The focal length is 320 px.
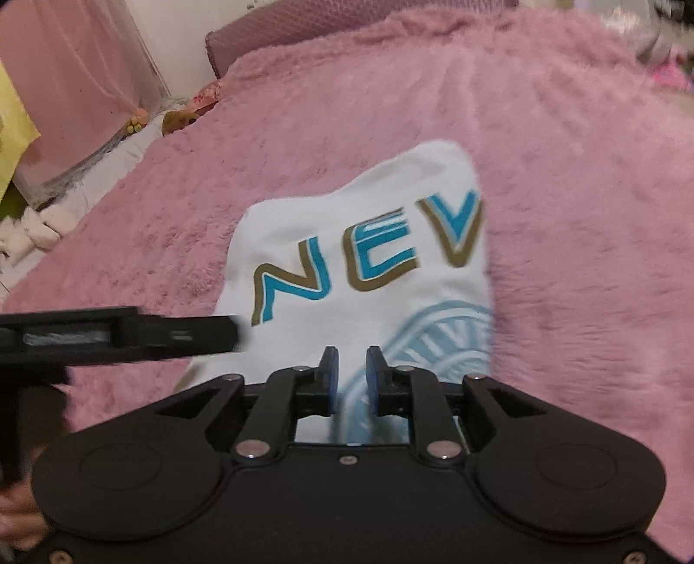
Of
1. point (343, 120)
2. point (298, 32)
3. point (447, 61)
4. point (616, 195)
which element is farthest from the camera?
point (298, 32)

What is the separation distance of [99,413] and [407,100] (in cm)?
61.3

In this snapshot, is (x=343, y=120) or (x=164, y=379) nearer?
(x=164, y=379)

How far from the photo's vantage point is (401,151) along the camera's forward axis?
14.04 inches

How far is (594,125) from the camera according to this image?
0.293 m

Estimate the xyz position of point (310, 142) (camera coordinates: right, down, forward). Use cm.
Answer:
(-5.8, -21.2, 46.7)

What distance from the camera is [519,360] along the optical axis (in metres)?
0.163

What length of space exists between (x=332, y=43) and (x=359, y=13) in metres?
0.437

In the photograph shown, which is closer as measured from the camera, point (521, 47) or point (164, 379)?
point (164, 379)

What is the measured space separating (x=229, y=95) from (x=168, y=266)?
1.222m

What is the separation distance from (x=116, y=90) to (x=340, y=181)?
65.74 inches

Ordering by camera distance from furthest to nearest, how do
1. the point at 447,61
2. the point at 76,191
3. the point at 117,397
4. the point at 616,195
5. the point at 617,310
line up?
the point at 76,191
the point at 447,61
the point at 117,397
the point at 616,195
the point at 617,310

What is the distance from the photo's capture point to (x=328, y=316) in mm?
200

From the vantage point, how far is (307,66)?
41.28 inches

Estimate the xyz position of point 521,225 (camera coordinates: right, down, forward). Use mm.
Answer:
(135, -43, 227)

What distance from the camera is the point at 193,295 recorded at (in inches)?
12.18

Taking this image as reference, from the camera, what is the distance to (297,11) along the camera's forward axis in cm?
140.1

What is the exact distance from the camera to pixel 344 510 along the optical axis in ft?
0.143

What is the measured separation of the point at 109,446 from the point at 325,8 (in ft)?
6.733

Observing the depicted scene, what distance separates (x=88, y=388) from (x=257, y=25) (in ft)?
6.915

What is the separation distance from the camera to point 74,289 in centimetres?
44.4

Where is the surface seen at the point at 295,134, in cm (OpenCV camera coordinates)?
(-9.2, -25.3, 51.9)

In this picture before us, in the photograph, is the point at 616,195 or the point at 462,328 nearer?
the point at 462,328
